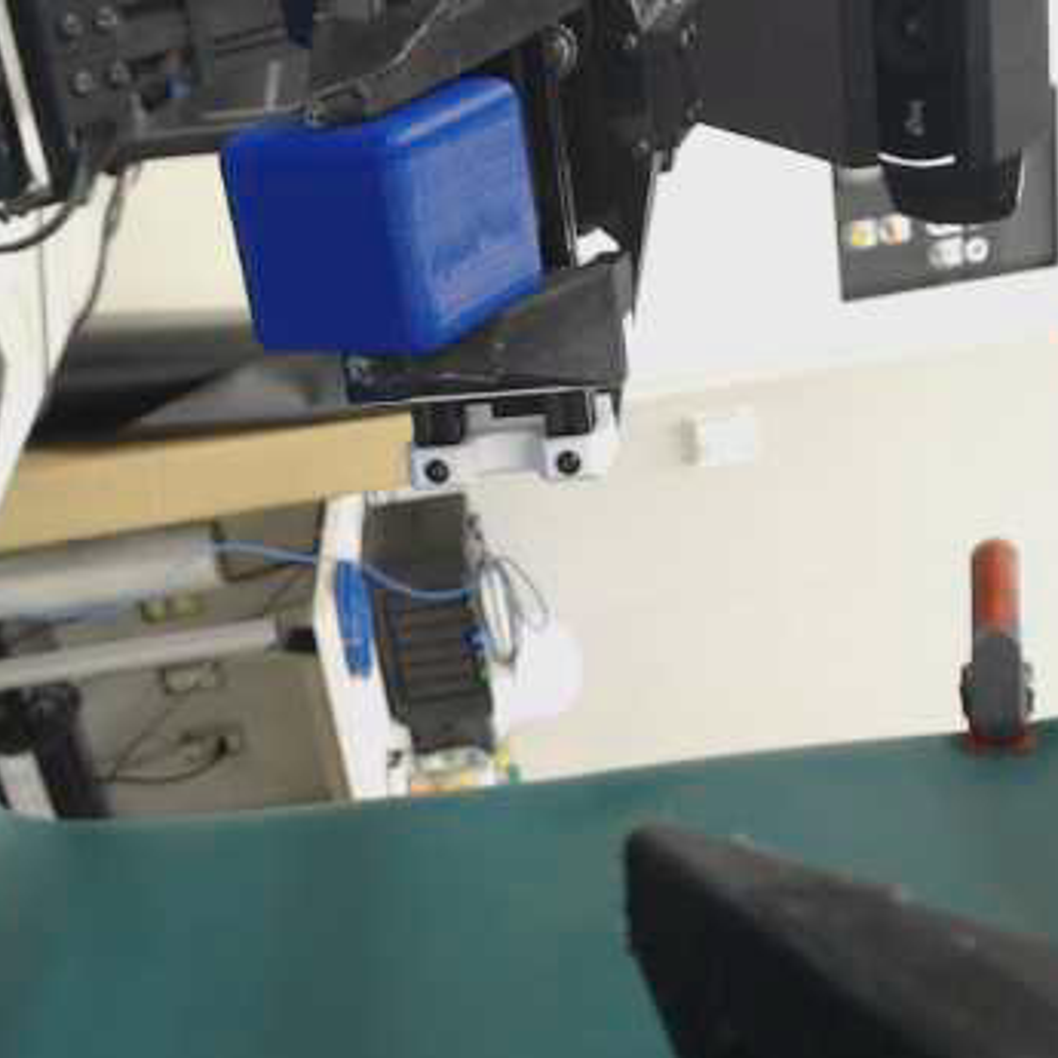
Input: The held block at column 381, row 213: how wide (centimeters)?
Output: The held block at column 381, row 213 has a width of 5.3 centimeters.
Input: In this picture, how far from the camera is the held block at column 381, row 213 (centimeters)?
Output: Relative to the camera, the held block at column 381, row 213 sits at a depth of 32.1 centimeters.
